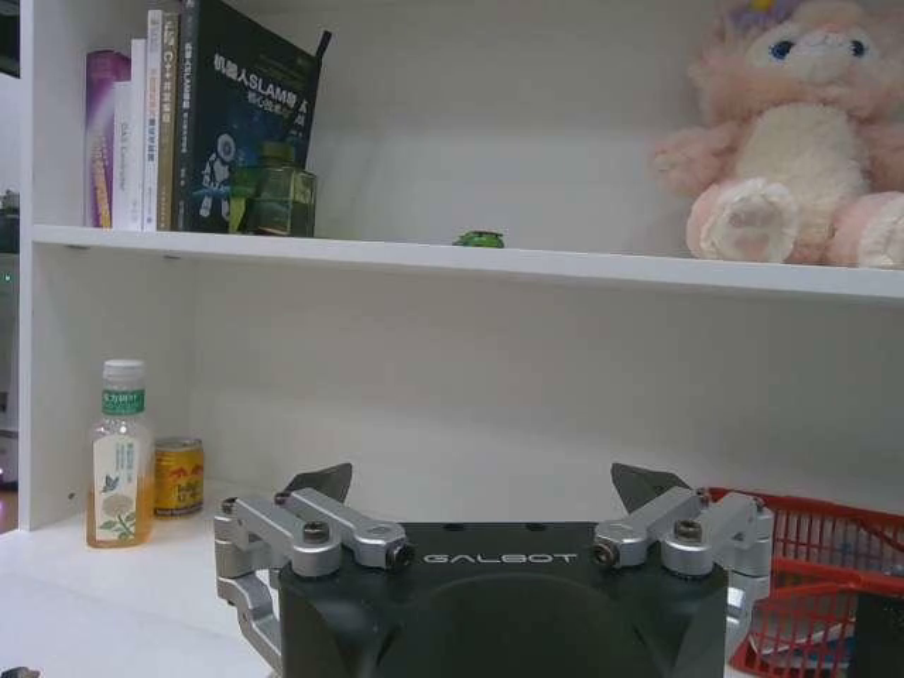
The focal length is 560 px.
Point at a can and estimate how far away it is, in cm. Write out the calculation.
Location: (180, 475)
Endpoints: (179, 438), (179, 516)
Apparent size = 516 − 438 = 78 px
Real size ≈ 9.5 cm
Distance = focal length × real size / apparent size = 560 × 9.5 / 78 = 68.2 cm
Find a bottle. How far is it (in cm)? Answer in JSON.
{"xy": [120, 454], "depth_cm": 59.0}
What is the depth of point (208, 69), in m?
0.591
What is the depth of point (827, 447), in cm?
59.0
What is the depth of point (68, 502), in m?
0.662
